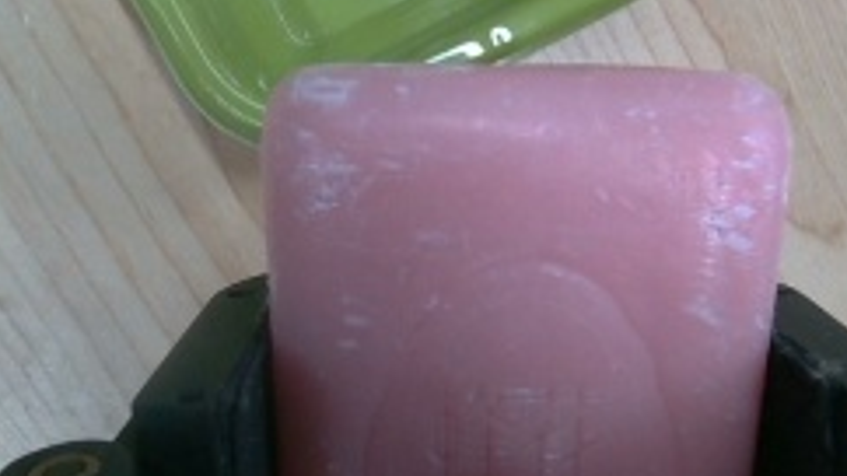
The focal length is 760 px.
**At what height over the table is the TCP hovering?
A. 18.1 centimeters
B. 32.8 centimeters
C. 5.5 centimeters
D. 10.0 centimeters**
C

